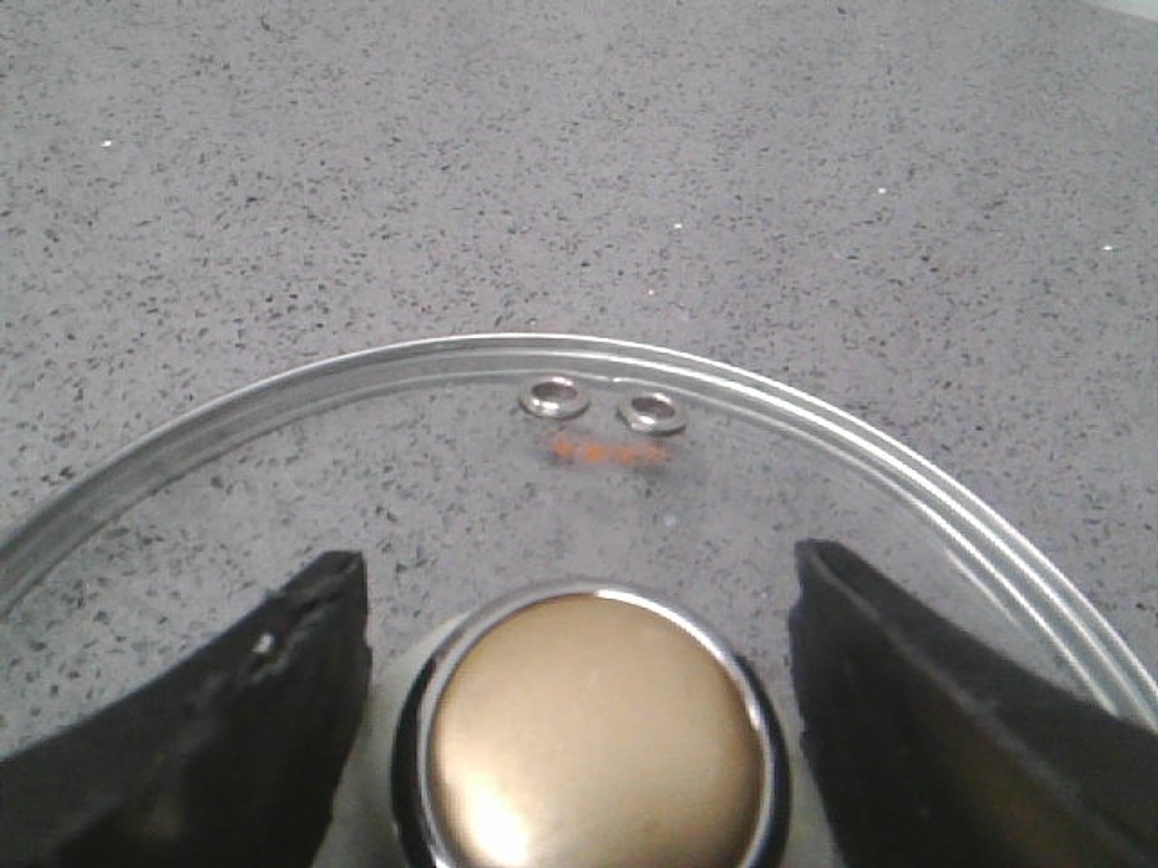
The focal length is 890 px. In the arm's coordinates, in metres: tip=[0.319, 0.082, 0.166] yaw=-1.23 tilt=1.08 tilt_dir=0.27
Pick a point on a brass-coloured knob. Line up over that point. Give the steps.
Brass-coloured knob: at (599, 740)
Spot straight below the gripper: (577, 651)
Offset right in the picture ≈ 0.002 m
Offset up in the picture ≈ -0.011 m
Picture right, in the arm's axes = (cos(yaw), sin(yaw)) = (cos(-1.23), sin(-1.23)) = (0.334, -0.942)
Picture up, in the arm's axes = (-sin(yaw), cos(yaw)) = (0.942, 0.334)
Move = offset right × picture right + offset up × picture up = 0.002 × (0.334, -0.942) + (-0.011) × (0.942, 0.334) = (-0.010, -0.006) m
New position = tip + move = (0.319, 0.082) + (-0.010, -0.006) = (0.309, 0.076) m
Length of the move = √((-0.010)² + (-0.006)²) = 0.012 m
Lined up to begin with (within 0.02 m)? 0.012 < 0.02, so yes
